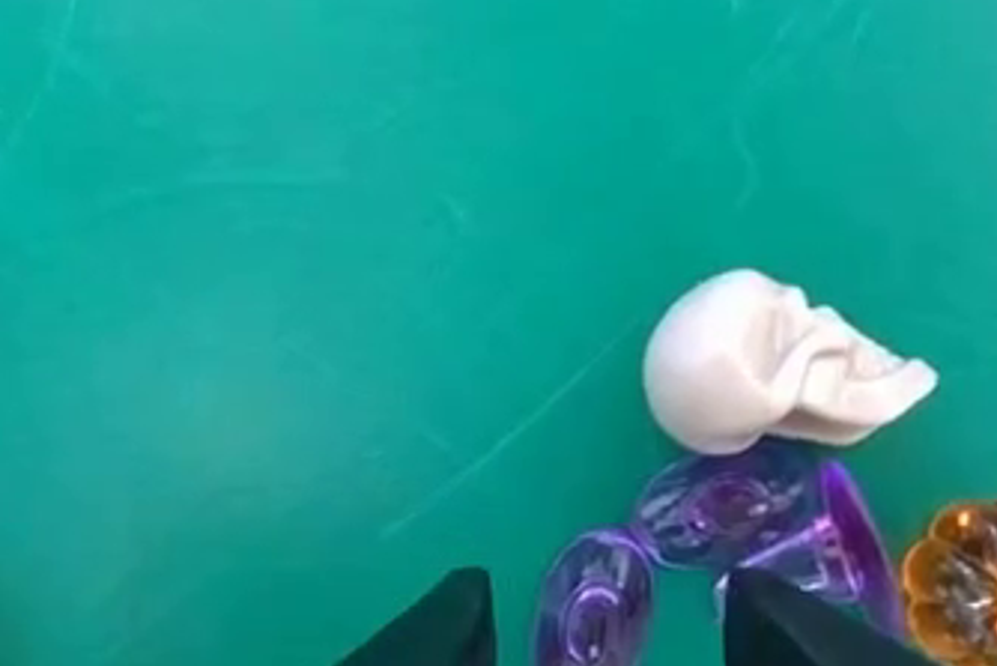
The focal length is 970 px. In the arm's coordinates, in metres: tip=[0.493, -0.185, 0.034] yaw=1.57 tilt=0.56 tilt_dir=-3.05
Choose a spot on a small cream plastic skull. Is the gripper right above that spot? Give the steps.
Small cream plastic skull: at (759, 362)
Spot straight below the gripper: (607, 619)
Offset right in the image: about 0.018 m
Offset up in the image: about 0.029 m
Image right, in the arm's axes = (cos(yaw), sin(yaw)) = (cos(1.57), sin(1.57)) = (0.001, 1.000)
Image up, in the arm's axes = (-sin(yaw), cos(yaw)) = (-1.000, 0.001)
Move = offset right * image right + offset up * image up = 0.018 * (0.001, 1.000) + 0.029 * (-1.000, 0.001) = (-0.029, 0.018) m
Target = tip + move = (0.493, -0.185) + (-0.029, 0.018) = (0.464, -0.167) m
Length of the move = sqrt((-0.029)^2 + 0.018^2) = 0.034 m
Lined up (within 0.02 m)? 0.034 >= 0.02, so no
